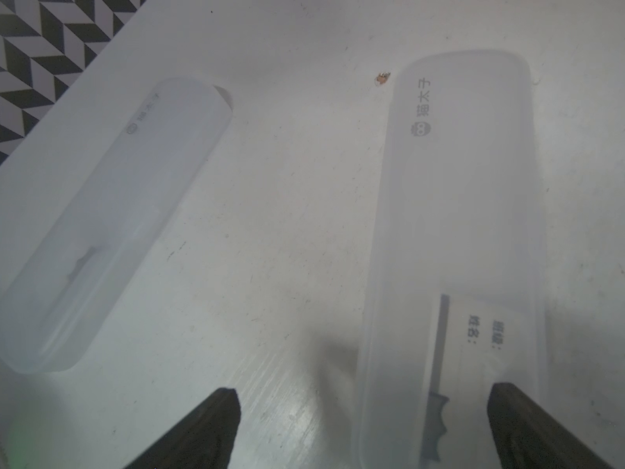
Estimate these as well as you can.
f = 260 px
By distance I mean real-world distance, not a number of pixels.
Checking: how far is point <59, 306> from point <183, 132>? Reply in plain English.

The segment joining point <59, 306> and point <183, 132> has a length of 14.5 cm.

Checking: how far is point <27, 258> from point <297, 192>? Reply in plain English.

The segment joining point <27, 258> and point <297, 192> has a length of 24.2 cm.

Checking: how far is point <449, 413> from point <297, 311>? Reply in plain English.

The segment joining point <449, 413> and point <297, 311> has a length of 8.5 cm.

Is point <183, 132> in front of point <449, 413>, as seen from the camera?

No

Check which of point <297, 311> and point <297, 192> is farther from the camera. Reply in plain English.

When point <297, 311> and point <297, 192> are compared by camera distance, the farther is point <297, 192>.

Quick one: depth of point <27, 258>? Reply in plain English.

The range from the camera to point <27, 258> is 24.3 cm.

